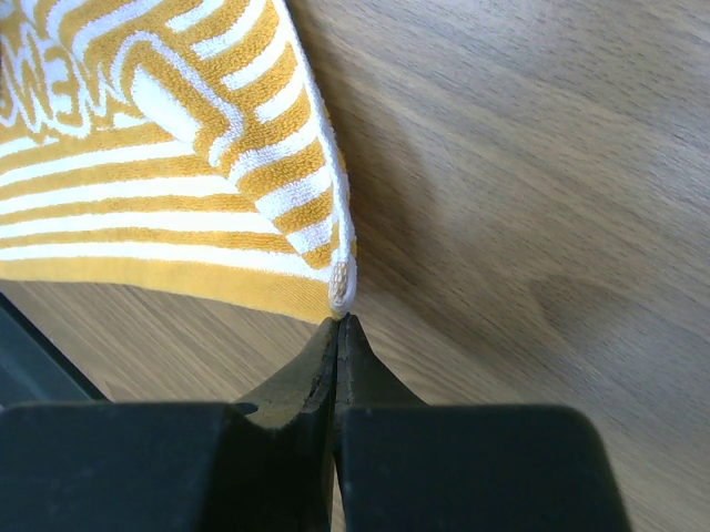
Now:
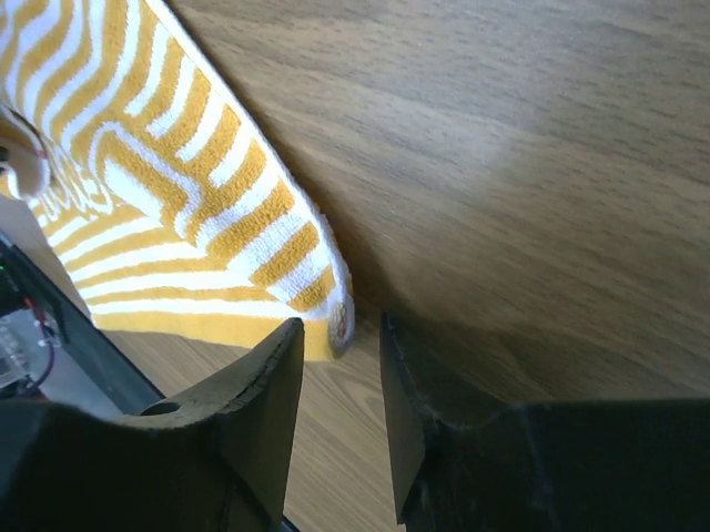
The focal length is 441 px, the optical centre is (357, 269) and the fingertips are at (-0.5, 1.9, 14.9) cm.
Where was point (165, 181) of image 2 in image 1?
[206, 103]
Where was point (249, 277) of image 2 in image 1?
[274, 218]
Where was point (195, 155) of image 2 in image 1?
[244, 86]
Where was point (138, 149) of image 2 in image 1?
[178, 65]
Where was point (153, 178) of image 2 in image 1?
[193, 98]
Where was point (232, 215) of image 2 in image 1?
[274, 153]
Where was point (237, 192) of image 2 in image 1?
[283, 132]
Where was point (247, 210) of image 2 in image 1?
[290, 151]
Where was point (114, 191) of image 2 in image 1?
[138, 105]
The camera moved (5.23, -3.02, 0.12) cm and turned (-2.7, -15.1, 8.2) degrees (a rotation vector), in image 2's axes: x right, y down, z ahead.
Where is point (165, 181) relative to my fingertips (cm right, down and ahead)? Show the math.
In image 1: (206, 103)
Lens distortion: small
Corrected for the turn = (206, 103) rotated by (2.7, 15.1, -8.2) degrees = (304, 104)
Disparity in x = 304 − 165 = 139 px
Pixels from centre = 304 − 357 = -53 px
Depth = (focal length × move right − pixels from centre × move ahead) ÷ disparity = (441 × 5.23 − (-53) × 0.12) ÷ 139 = (2306.43 − (-6.36)) ÷ 139 = 2312.79 ÷ 139 = 16.6 cm
Right of the camera = (x − centre x) × depth ÷ focal length = (165 − 357) × 16.6 ÷ 441 = -7.2 cm
Down from the camera = (y − centre y) × depth ÷ focal length = (181 − 269) × 16.6 ÷ 441 = -3.3 cm
Offset = (right, down, depth) − fingertips = (-7.2, -3.3, 16.6) − (-0.5, 1.9, 14.9) = (-6.7, -5.2, 1.7) cm
Would the fingertips close on that exact spot? no
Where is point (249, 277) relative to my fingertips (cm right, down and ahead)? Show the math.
In image 1: (274, 218)
Lens distortion: small
Corrected for the turn = (274, 218) rotated by (2.7, 15.1, -8.2) degrees = (383, 202)
Disparity in x = 383 − 249 = 134 px
Pixels from centre = 383 − 357 = 26 px
Depth = (focal length × move right − pixels from centre × move ahead) ÷ disparity = (441 × 5.23 − 26 × 0.12) ÷ 134 = (2306.43 − 3.12) ÷ 134 = 2303.31 ÷ 134 = 17.2 cm
Right of the camera = (x − centre x) × depth ÷ focal length = (249 − 357) × 17.2 ÷ 441 = -4.2 cm
Down from the camera = (y − centre y) × depth ÷ focal length = (277 − 269) × 17.2 ÷ 441 = 0.3 cm
Offset = (right, down, depth) − fingertips = (-4.2, 0.3, 17.2) − (-0.5, 1.9, 14.9) = (-3.7, -1.6, 2.3) cm
Would the fingertips close on that exact spot? no
